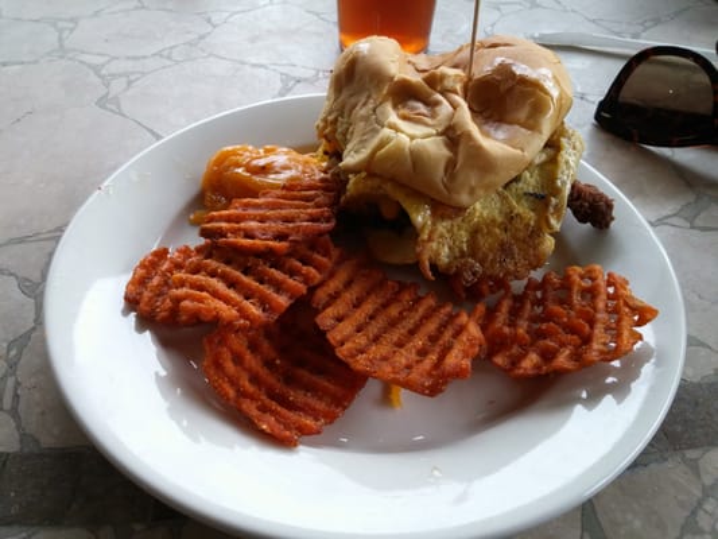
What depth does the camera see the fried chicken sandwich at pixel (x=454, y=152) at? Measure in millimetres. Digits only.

384

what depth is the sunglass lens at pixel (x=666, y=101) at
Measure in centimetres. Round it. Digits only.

55

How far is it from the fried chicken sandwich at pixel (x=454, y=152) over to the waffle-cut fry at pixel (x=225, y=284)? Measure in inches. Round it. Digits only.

4

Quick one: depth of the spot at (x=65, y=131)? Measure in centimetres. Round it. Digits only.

54

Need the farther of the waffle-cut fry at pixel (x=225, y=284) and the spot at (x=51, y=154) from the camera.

spot at (x=51, y=154)

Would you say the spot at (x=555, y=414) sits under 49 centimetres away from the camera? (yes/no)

Yes.

